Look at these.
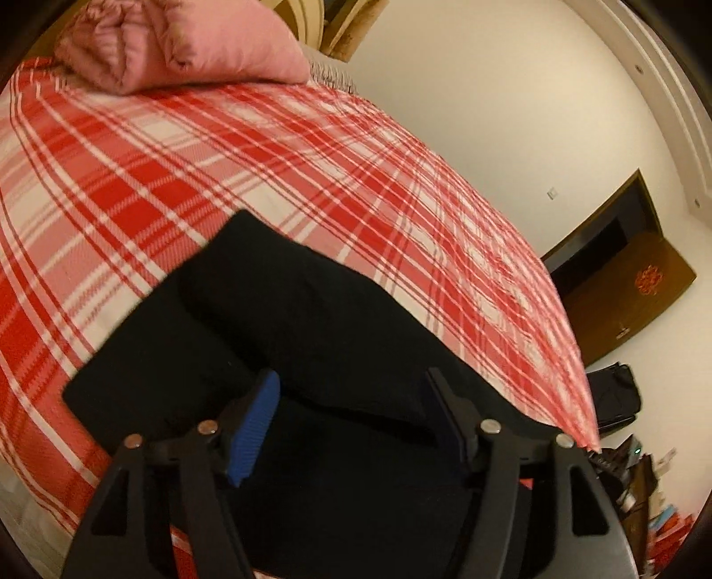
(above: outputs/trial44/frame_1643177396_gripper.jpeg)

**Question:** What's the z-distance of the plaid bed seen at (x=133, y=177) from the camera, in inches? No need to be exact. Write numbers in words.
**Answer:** six inches

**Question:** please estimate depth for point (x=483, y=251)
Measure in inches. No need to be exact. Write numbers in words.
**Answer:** twenty-two inches

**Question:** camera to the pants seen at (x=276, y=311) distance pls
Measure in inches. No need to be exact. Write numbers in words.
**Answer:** six inches

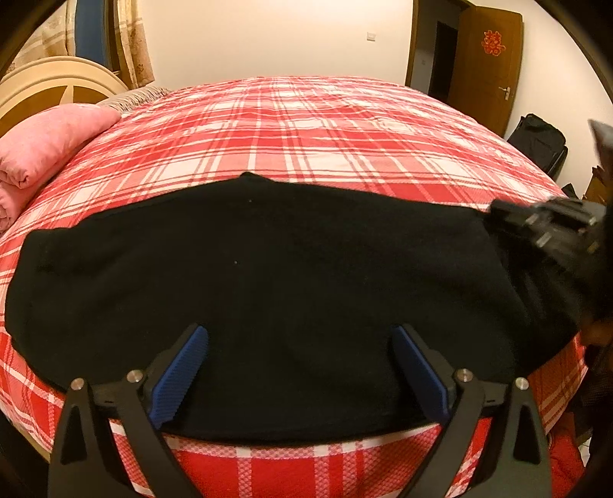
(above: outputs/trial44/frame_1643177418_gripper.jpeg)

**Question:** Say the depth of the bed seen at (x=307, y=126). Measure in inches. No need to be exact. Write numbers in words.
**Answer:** thirteen inches

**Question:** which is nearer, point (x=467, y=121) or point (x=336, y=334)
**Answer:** point (x=336, y=334)

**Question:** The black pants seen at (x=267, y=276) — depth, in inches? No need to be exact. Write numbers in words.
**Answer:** five inches

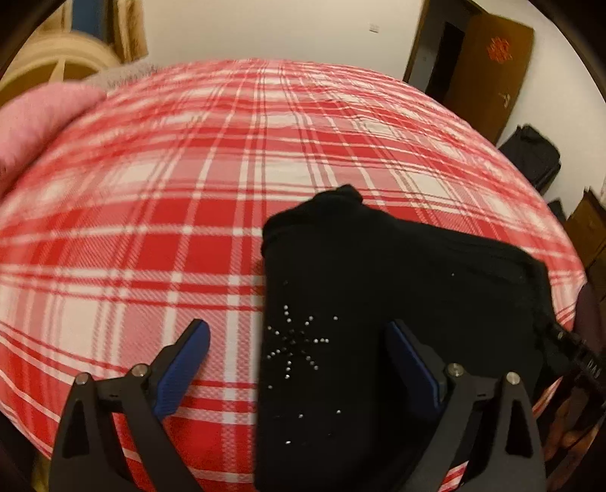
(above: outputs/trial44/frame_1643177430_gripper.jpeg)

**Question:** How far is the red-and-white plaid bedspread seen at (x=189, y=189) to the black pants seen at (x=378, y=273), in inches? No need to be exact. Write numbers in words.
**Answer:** seven inches

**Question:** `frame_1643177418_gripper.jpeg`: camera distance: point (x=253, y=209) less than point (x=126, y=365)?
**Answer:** no

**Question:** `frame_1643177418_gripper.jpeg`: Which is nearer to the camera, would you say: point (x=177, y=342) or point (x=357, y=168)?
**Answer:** point (x=177, y=342)

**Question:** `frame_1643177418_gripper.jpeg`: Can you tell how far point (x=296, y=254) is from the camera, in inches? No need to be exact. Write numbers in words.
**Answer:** five inches

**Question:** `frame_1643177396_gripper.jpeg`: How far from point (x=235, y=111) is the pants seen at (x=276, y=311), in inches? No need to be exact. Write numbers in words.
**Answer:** thirteen inches

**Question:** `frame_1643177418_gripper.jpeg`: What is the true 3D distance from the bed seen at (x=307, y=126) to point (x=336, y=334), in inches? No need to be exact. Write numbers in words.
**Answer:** thirteen inches

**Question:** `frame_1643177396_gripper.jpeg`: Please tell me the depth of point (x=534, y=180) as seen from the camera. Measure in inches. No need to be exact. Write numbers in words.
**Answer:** sixty-four inches

